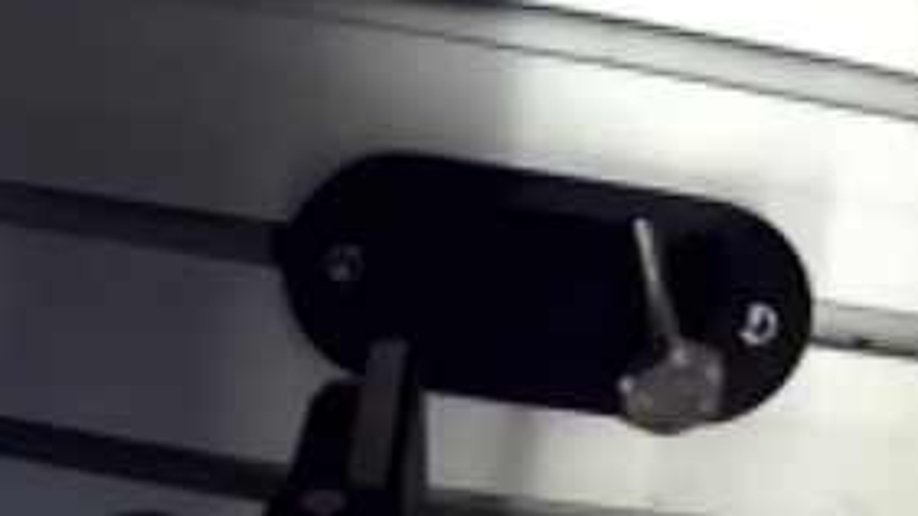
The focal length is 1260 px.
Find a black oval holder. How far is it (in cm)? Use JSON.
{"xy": [436, 272], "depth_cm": 23.6}
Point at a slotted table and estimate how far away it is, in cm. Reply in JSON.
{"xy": [37, 27], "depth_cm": 23.8}
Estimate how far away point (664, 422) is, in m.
0.205
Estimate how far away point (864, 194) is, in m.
0.253
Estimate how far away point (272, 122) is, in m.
0.244
